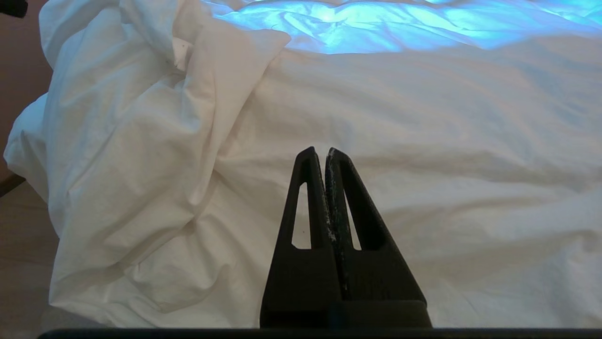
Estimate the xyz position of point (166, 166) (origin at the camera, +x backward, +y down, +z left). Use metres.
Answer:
(-0.315, -0.003, 0.141)

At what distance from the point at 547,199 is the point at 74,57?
1.721ft

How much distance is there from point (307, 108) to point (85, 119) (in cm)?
24.2

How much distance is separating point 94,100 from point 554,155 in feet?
1.61

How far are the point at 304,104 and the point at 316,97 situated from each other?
0.74 inches

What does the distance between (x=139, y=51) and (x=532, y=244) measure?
0.45m

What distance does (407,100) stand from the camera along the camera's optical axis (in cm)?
37.9

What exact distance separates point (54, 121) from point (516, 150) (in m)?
0.50

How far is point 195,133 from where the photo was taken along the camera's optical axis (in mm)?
314

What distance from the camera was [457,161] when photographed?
31.9 cm

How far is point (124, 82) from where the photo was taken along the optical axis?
12.62 inches

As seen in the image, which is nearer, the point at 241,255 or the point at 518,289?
the point at 518,289

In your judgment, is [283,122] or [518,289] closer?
[518,289]

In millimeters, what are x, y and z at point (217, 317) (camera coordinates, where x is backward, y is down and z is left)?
(-387, 190, 109)

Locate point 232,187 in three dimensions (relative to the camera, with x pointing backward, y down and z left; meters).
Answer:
(-0.364, 0.021, 0.084)

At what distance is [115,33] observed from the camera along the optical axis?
0.35m

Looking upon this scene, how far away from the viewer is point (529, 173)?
0.31 m

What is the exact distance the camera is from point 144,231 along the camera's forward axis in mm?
335

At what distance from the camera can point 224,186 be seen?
1.203 feet

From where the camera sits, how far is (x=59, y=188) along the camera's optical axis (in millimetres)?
315
